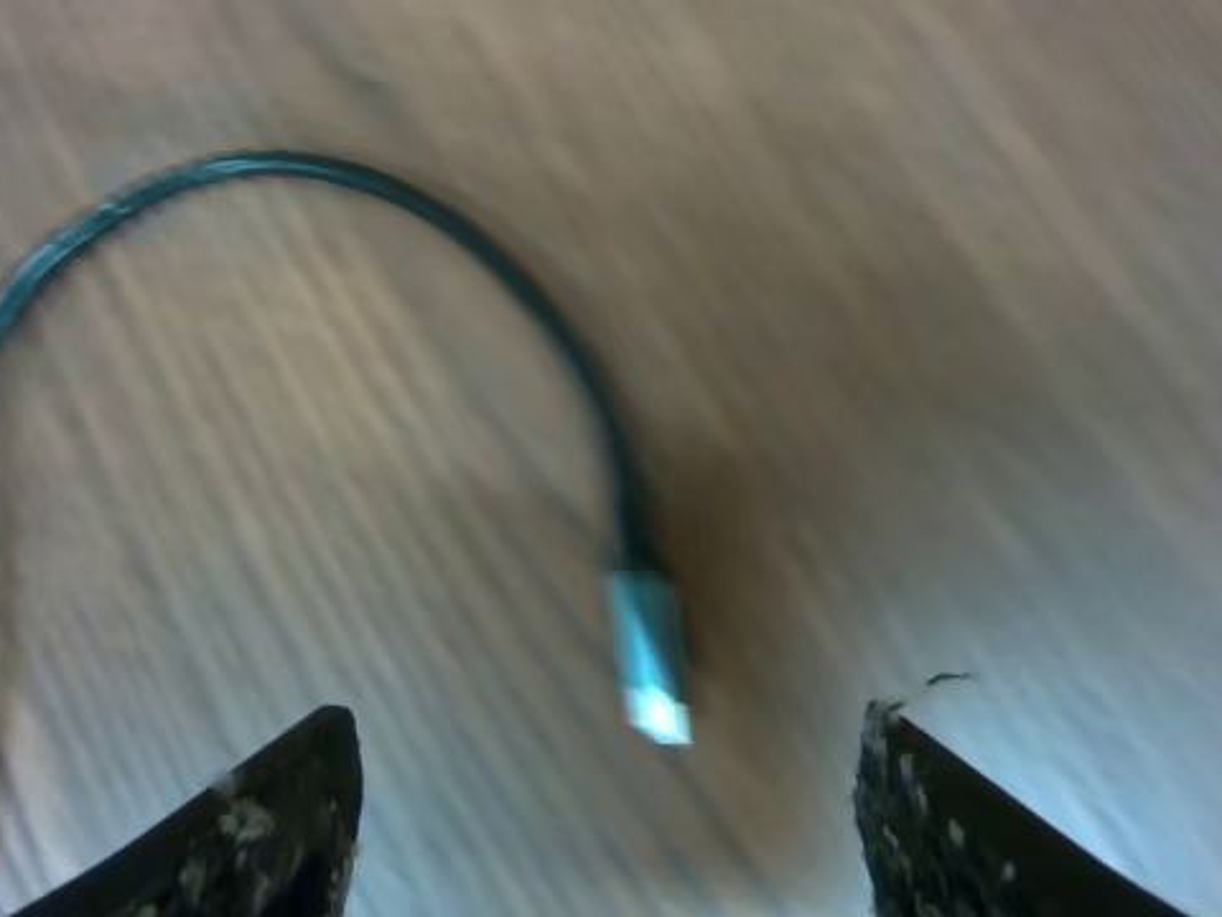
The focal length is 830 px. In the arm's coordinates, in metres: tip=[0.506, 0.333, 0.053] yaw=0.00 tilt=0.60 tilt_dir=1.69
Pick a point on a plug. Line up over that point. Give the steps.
Plug: pixel (645, 607)
Spot straight below the gripper: (631, 694)
Offset right in the image ≈ 0.002 m
Offset up in the image ≈ 0.015 m
Image right, in the arm's axes = (cos(yaw), sin(yaw)) = (cos(0.00), sin(0.00)) = (1.000, 0.000)
Image up, in the arm's axes = (-sin(yaw), cos(yaw)) = (0.000, 1.000)
Move = offset right · image right + offset up · image up = 0.002 · (1.000, 0.000) + 0.015 · (0.000, 1.000) = (0.002, 0.015) m
Goal = tip + move = (0.506, 0.333) + (0.002, 0.015) = (0.508, 0.348) m
Length of the move = √(0.002² + 0.015²) = 0.015 m
Lined up before the move (within 0.02 m)? 0.015 < 0.02, so yes
